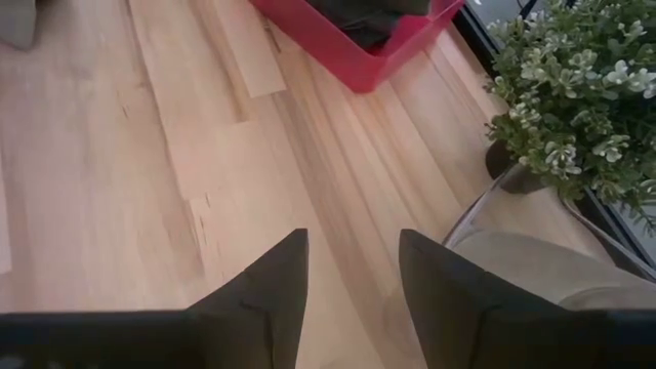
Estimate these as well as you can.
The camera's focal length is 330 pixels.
depth reading for the point at x=240, y=265	11 in
real distance the point at x=344, y=90 to the point at x=240, y=265	9 in
far object the point at x=443, y=221 vs the point at x=631, y=191	the point at x=443, y=221
estimated depth of the point at x=344, y=90	15 in
